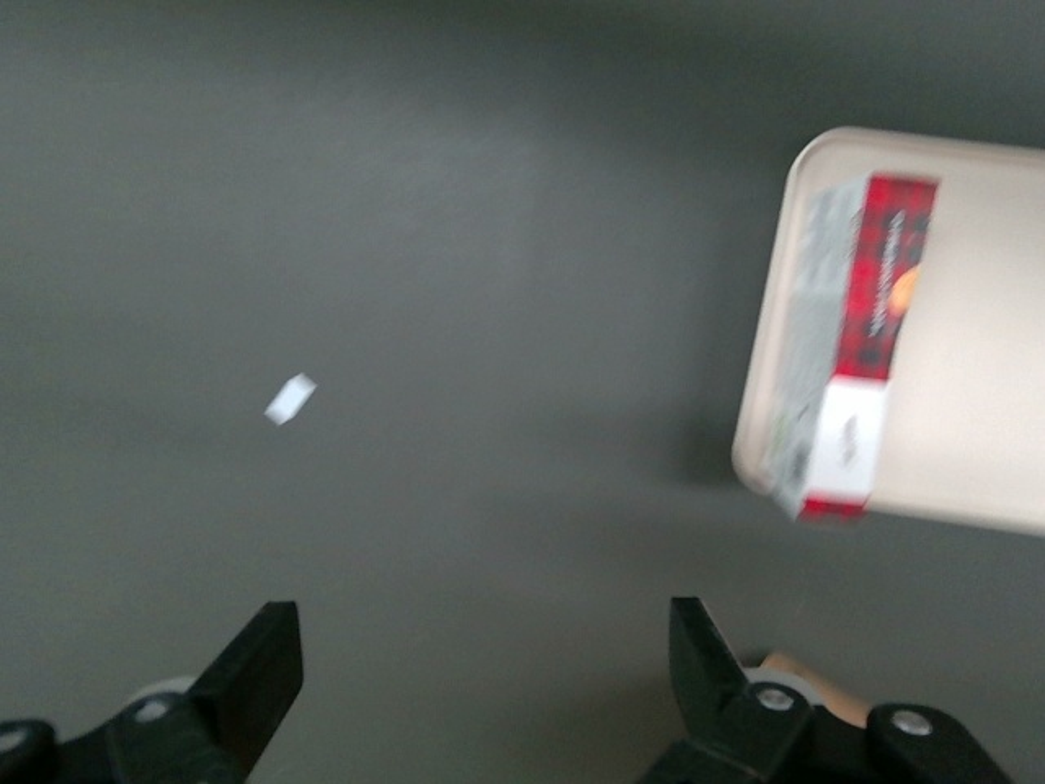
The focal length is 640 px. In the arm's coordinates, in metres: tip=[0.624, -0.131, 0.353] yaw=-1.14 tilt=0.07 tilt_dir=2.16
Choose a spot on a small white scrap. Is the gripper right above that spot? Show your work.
Small white scrap: pixel (291, 396)
Going straight down, the gripper lands at: (540, 390)
Error right in the picture ≈ -0.203 m
Error up in the picture ≈ -0.004 m
Picture right, in the arm's axes = (cos(yaw), sin(yaw)) = (cos(-1.14), sin(-1.14)) = (0.418, -0.909)
Picture up, in the arm's axes = (-sin(yaw), cos(yaw)) = (0.909, 0.418)
Move = error right · picture right + error up · picture up = -0.203 · (0.418, -0.909) + (-0.004) · (0.909, 0.418) = (-0.088, 0.183) m
New position = tip + move = (0.624, -0.131) + (-0.088, 0.183) = (0.536, 0.052) m
Length of the move = √((-0.088)² + 0.183²) = 0.203 m
Lined up (within 0.02 m)? 0.203 ≥ 0.02, so no
